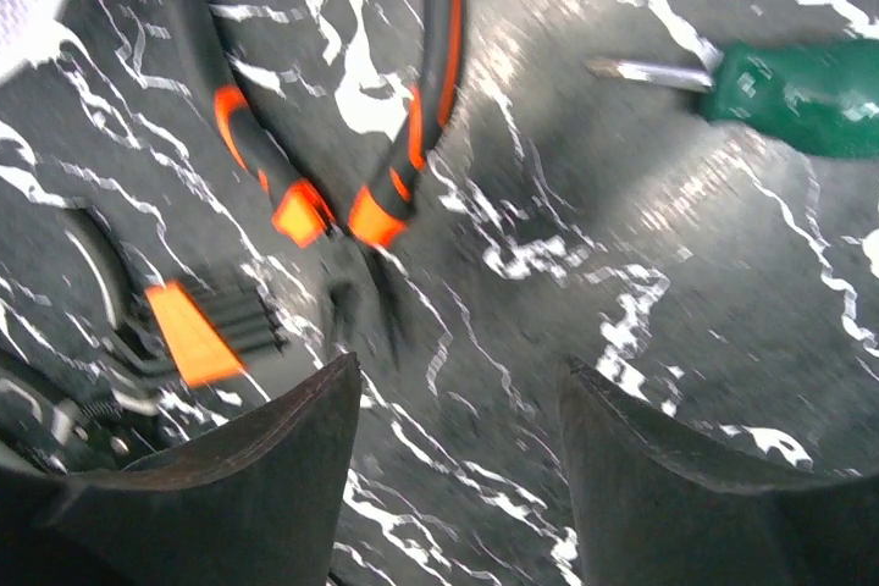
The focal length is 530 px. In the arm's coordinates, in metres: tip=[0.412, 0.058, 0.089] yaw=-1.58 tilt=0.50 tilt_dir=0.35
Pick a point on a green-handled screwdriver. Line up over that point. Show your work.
Green-handled screwdriver: at (849, 97)
Where the gripper would land: (475, 269)
Offset right in the image ≈ 0.109 m
Offset up in the image ≈ 0.070 m
Image right, in the arm's axes = (cos(yaw), sin(yaw)) = (cos(-1.58), sin(-1.58)) = (-0.009, -1.000)
Image up, in the arm's axes = (-sin(yaw), cos(yaw)) = (1.000, -0.009)
Move = offset right × image right + offset up × image up = 0.109 × (-0.009, -1.000) + 0.070 × (1.000, -0.009) = (0.069, -0.110) m
Target = tip + move = (0.412, 0.058) + (0.069, -0.110) = (0.481, -0.052) m
Length of the move = √(0.069² + (-0.110)²) = 0.130 m
Lined up before the move (within 0.02 m)? 0.130 ≥ 0.02, so no
